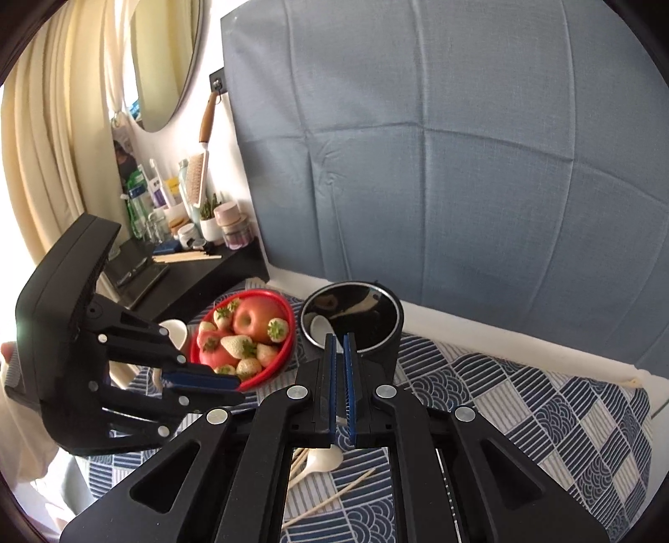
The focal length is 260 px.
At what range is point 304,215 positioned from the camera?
48.1 cm

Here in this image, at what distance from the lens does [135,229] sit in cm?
73.7

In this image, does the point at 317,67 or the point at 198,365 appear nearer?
the point at 198,365

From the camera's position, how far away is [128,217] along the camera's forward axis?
0.76 m

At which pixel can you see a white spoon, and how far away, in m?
[319,323], 0.283 m

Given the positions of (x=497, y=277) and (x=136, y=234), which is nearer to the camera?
(x=497, y=277)

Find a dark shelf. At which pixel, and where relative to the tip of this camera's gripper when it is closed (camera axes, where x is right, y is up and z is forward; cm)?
(200, 272), offset (-29.4, 4.9, 38.5)

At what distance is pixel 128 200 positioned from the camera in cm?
68.5

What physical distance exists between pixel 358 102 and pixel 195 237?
0.52 m

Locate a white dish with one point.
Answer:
(178,331)

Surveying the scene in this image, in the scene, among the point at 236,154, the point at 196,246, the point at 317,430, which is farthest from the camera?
the point at 196,246

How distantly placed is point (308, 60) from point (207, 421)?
1.433 ft

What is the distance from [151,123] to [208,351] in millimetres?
737

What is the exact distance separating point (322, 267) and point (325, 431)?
0.48 meters

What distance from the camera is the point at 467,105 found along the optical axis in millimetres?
230

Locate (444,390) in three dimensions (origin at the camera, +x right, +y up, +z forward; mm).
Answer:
(160, -164, 324)

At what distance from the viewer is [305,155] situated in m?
0.40

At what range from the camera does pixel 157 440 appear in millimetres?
97

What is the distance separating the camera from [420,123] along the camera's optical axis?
275 millimetres

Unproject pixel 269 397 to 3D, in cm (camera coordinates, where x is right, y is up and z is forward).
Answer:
(-2.1, -3.9, 7.5)
